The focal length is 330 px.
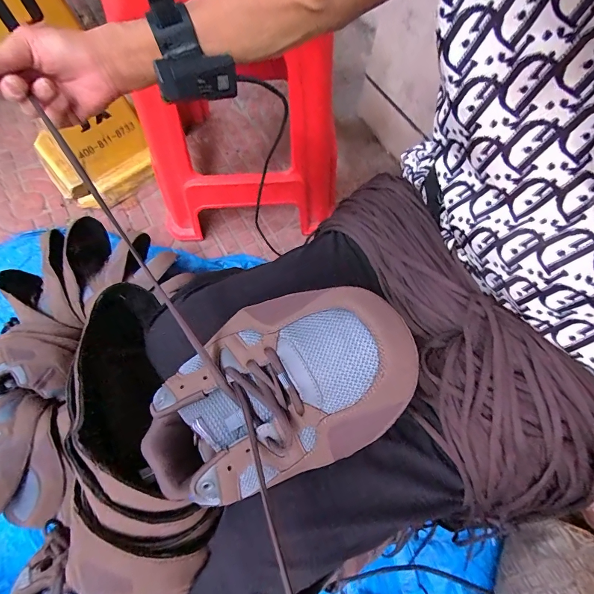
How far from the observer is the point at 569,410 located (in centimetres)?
27.2

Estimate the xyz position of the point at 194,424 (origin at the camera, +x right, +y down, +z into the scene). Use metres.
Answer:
(-0.079, 0.098, 0.252)

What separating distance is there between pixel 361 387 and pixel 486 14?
0.723 feet

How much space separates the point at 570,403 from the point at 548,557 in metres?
0.398

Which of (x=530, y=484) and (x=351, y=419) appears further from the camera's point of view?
(x=530, y=484)

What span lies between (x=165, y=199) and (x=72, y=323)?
307 mm

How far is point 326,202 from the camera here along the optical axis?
0.778 metres

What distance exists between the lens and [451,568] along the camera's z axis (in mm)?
573

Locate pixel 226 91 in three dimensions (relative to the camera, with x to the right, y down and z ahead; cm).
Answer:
(-6.7, -19.1, 31.1)

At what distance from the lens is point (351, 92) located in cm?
101.0

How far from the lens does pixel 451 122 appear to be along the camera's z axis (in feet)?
0.753

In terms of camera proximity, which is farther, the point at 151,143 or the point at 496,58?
the point at 151,143

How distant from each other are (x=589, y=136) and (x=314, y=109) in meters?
0.481

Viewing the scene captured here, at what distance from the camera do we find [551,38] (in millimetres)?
173

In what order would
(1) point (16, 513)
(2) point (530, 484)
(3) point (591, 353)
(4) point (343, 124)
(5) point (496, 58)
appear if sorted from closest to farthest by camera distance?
1. (5) point (496, 58)
2. (3) point (591, 353)
3. (2) point (530, 484)
4. (1) point (16, 513)
5. (4) point (343, 124)

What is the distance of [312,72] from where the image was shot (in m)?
0.525

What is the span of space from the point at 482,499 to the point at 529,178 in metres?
0.266

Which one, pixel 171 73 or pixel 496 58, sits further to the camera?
pixel 171 73

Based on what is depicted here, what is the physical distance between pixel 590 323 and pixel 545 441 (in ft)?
0.369

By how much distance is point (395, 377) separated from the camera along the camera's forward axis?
0.681 feet

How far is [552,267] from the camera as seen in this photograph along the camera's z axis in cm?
20.8

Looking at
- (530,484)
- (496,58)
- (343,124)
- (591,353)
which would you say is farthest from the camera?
(343,124)

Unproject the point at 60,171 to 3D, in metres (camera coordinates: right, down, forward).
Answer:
(-0.561, -0.296, 0.780)
